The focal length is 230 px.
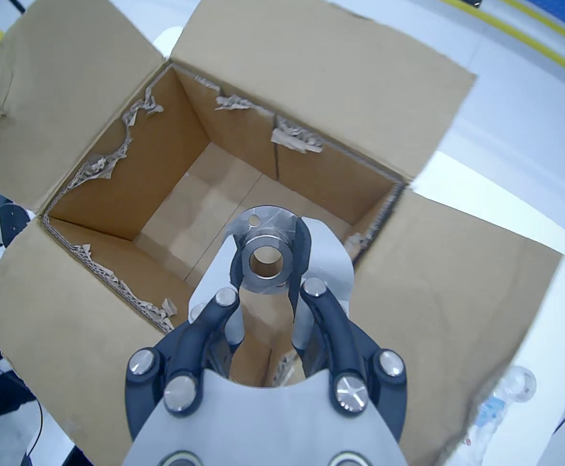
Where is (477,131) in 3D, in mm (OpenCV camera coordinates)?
(938, -483, 1061)

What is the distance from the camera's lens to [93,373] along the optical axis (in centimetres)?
18.7

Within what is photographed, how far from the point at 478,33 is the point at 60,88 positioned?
2013mm

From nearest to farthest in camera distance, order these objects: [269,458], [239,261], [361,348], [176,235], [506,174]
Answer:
1. [269,458]
2. [361,348]
3. [239,261]
4. [176,235]
5. [506,174]

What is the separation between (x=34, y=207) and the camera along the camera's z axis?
0.225m

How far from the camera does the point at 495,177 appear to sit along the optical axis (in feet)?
3.179

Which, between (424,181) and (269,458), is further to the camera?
(424,181)

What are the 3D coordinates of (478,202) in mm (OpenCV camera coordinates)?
(324, -49, 376)

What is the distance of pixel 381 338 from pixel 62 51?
15.79 inches

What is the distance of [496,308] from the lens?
17.2cm

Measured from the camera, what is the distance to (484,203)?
1.230 ft

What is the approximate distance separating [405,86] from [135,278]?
1.130ft

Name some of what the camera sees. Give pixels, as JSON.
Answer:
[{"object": "round metal flanged bushing", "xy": [266, 259]}]

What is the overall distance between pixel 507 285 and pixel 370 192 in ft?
0.473

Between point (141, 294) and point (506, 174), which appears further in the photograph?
point (506, 174)

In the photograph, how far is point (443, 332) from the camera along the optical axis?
0.573 feet

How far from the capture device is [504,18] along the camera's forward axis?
119.8 cm

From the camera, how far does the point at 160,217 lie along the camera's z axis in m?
0.386
